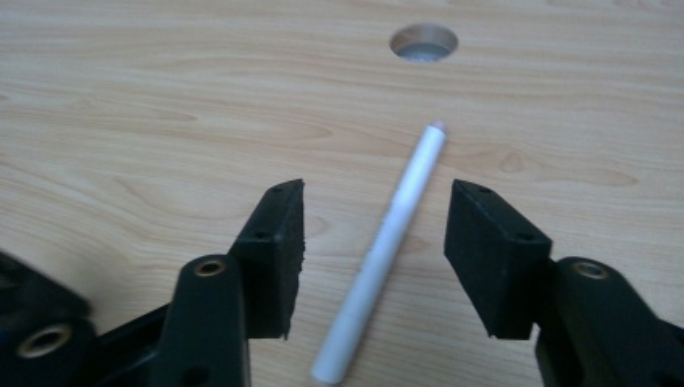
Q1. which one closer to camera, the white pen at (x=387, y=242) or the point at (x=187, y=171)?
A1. the white pen at (x=387, y=242)

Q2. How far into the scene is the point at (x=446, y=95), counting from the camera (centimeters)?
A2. about 22.5 cm

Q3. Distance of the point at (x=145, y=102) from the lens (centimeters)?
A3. about 25.8 cm

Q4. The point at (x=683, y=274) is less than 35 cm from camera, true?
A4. yes

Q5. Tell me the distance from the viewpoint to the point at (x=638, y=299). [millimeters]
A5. about 60 mm

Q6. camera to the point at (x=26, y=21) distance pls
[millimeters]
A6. about 359 mm

